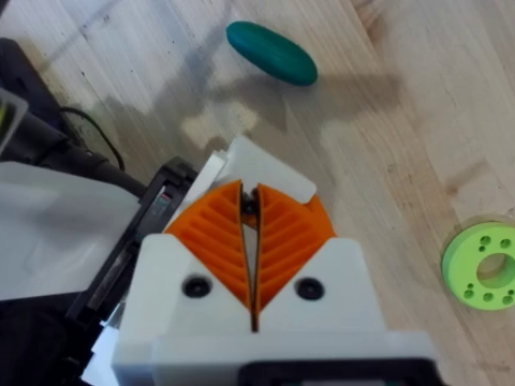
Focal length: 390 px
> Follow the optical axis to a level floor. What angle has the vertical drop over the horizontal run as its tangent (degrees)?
76
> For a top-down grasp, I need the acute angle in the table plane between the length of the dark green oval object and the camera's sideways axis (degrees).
26
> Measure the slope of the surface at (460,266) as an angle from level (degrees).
3
